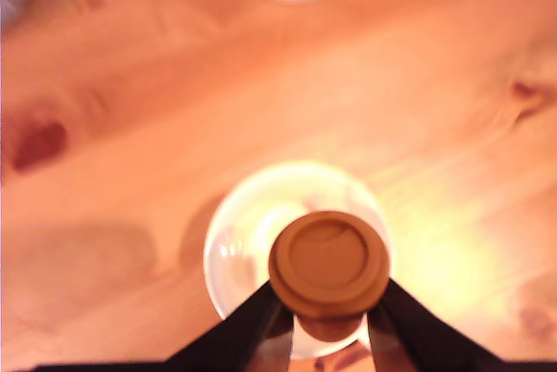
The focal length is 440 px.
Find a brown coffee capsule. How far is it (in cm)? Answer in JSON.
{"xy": [329, 264], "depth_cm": 9.4}
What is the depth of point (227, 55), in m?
0.280
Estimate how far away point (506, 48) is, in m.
0.286
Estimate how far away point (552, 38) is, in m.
0.289
